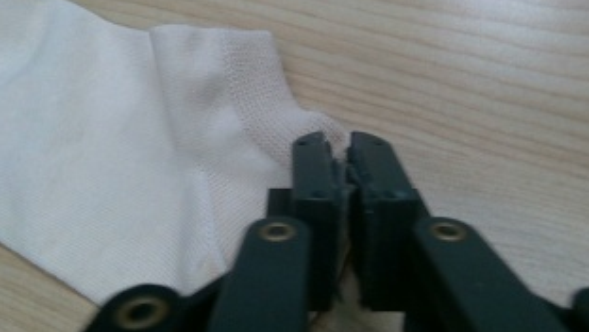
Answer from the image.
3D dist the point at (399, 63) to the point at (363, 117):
2.5 centimeters
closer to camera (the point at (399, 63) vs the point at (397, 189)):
the point at (397, 189)
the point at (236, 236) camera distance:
9.1 centimeters
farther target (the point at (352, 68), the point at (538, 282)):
the point at (352, 68)
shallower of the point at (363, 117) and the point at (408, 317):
the point at (408, 317)
